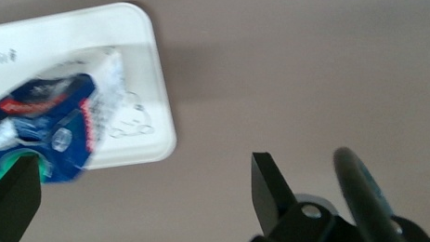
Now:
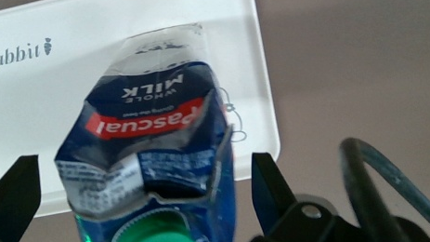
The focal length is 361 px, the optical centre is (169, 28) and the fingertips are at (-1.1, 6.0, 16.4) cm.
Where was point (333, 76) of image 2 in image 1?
[215, 90]
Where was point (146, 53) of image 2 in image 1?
[62, 66]
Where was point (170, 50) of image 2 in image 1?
[77, 65]
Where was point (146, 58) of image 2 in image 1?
[60, 68]
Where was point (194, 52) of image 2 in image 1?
[89, 67]
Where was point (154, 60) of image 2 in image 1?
[64, 71]
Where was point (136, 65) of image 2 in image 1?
[51, 73]
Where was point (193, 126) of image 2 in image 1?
[49, 107]
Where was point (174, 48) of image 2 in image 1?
[80, 64]
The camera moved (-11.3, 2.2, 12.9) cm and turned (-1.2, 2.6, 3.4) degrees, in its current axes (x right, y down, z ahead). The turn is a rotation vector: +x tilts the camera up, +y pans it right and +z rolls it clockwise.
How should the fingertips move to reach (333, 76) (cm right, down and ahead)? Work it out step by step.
In image 1: (215, 90)
Lens distortion: small
With the camera's turn undone = (215, 90) rotated by (1.2, -2.6, -3.4) degrees = (202, 80)
Disparity in x = 202 - 333 = -131 px
Pixels from centre = 202 - 169 = 33 px
Depth = (focal length * move right - pixels from centre * move ahead) / disparity = (361 * (-11.3) - 33 * 12.9) / (-131) = (-4079.3 - 425.7) / (-131) = -4505 / (-131) = 34.4 cm
Right of the camera: about 15.8 cm
Down from the camera: about 4.6 cm
Offset = (right, down, depth) - fingertips = (15.8, 4.6, 34.4) - (-1.1, 6.0, 16.4) = (16.9, -1.4, 18.0) cm
Between the fingers? no
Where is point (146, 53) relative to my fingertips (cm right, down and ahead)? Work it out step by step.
In image 1: (62, 66)
Lens distortion: small
With the camera's turn undone = (62, 66) rotated by (1.2, -2.6, -3.4) degrees = (46, 66)
Disparity in x = 46 - 146 = -100 px
Pixels from centre = 46 - 169 = -123 px
Depth = (focal length * move right - pixels from centre * move ahead) / disparity = (361 * (-11.3) - (-123) * 12.9) / (-100) = (-4079.3 - (-1586.7)) / (-100) = -2492.6 / (-100) = 24.9 cm
Right of the camera = (x - centre x) * depth / focal length = (146 - 169) * 24.9 / 361 = -1.6 cm
Down from the camera = (y - centre y) * depth / focal length = (53 - 28) * 24.9 / 361 = 1.7 cm
Offset = (right, down, depth) - fingertips = (-1.6, 1.7, 24.9) - (-1.1, 6.0, 16.4) = (-0.5, -4.3, 8.5) cm
Between the fingers? no
